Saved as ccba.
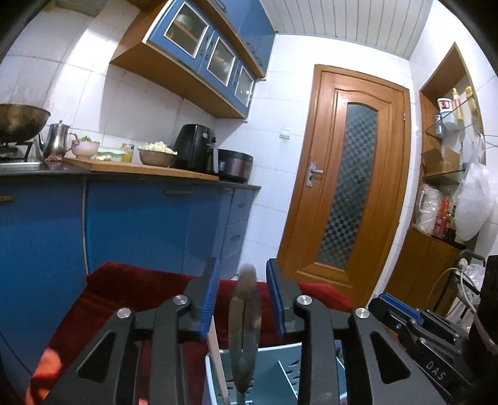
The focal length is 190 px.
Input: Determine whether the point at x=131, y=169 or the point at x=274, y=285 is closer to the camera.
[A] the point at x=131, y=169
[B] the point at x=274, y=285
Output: B
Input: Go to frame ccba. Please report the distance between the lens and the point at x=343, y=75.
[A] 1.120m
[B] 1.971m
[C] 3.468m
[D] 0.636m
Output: A
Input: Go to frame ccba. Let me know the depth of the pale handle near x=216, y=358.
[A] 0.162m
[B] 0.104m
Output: B
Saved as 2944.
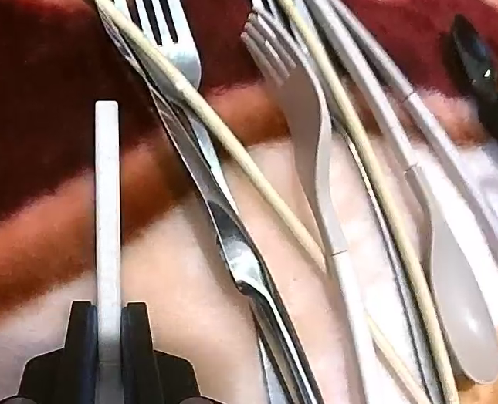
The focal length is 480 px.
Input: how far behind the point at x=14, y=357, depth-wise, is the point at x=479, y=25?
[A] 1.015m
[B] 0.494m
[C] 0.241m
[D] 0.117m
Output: D
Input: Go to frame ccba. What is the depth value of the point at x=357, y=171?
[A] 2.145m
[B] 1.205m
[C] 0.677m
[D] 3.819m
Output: B
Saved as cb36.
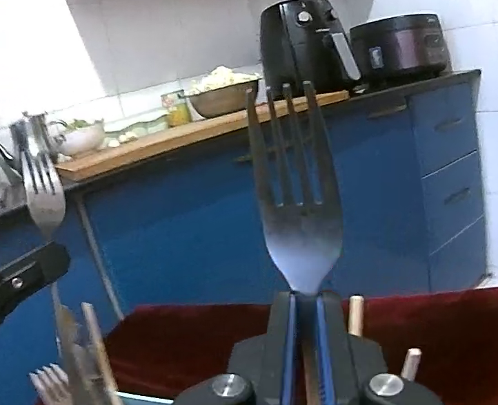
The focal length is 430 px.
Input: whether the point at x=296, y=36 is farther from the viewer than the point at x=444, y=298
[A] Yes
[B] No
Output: A
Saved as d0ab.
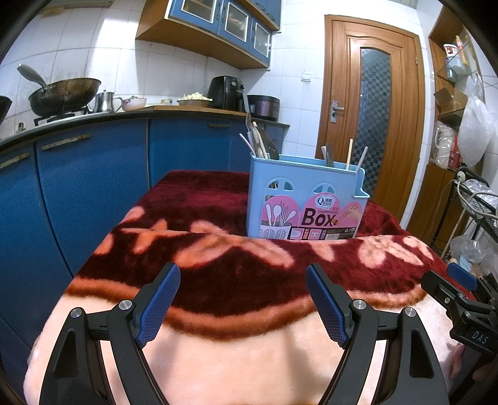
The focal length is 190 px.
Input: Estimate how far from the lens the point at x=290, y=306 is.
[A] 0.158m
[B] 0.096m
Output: A
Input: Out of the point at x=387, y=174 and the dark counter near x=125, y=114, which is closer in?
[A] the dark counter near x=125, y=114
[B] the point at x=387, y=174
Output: A
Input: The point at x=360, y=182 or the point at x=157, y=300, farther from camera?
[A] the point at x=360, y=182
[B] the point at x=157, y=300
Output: A
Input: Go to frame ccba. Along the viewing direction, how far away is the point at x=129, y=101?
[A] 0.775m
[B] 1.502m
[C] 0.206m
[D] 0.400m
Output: A
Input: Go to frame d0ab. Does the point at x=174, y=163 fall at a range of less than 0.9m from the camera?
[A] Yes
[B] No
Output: A
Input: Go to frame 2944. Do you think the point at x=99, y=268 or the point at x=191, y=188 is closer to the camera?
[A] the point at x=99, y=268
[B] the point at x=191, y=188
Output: A
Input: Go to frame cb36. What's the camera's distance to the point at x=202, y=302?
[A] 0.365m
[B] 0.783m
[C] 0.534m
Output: B
